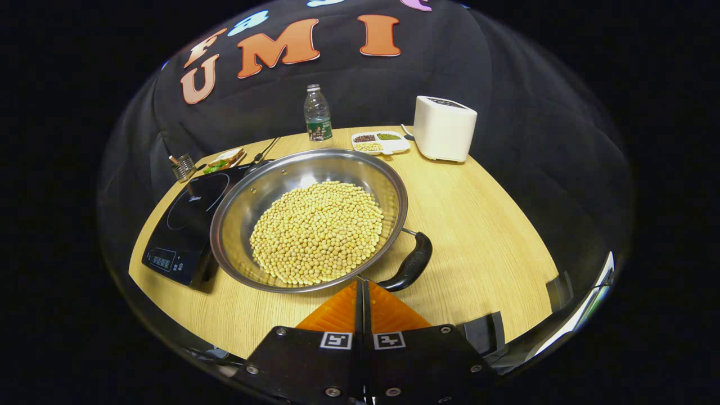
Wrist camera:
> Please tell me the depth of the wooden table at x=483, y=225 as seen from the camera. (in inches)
9.8 in
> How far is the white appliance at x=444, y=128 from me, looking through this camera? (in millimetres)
333 mm
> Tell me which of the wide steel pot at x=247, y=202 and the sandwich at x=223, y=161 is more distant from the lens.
the sandwich
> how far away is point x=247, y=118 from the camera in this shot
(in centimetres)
57.7 cm
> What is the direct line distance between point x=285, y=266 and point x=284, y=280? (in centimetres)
2.1 cm
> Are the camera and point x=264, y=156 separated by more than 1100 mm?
no
